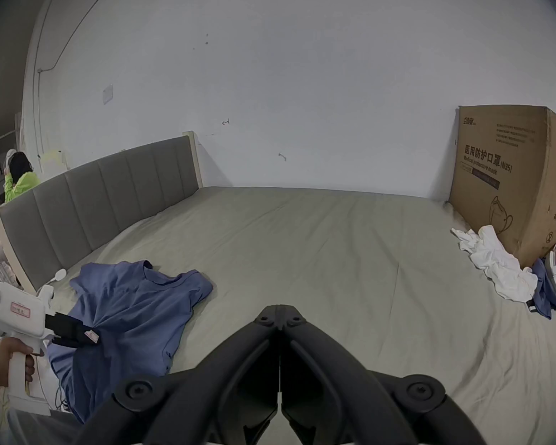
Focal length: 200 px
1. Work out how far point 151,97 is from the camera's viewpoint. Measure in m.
around 1.141 m
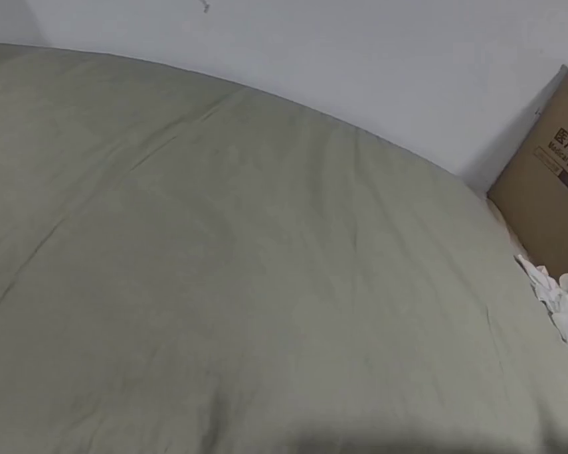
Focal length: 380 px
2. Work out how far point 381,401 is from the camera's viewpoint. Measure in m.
around 0.280 m
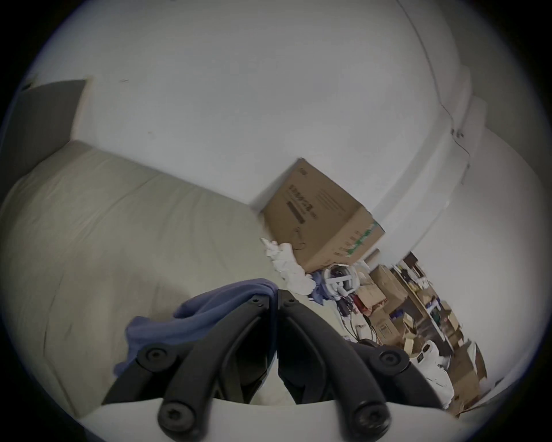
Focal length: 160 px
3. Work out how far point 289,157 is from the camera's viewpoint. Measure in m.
around 1.080 m
